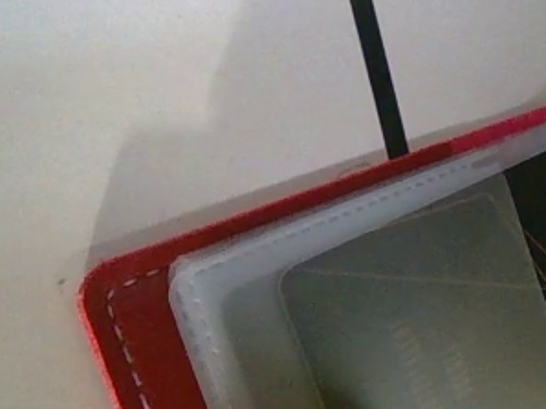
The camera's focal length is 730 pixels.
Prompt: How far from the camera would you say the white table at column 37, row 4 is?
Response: Approximately 90 mm.

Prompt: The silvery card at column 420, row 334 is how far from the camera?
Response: Approximately 103 mm.

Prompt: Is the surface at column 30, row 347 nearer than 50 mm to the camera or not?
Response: No.

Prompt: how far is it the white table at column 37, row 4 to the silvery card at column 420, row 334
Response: Approximately 66 mm.

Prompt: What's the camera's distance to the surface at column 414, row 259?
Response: Approximately 104 mm.

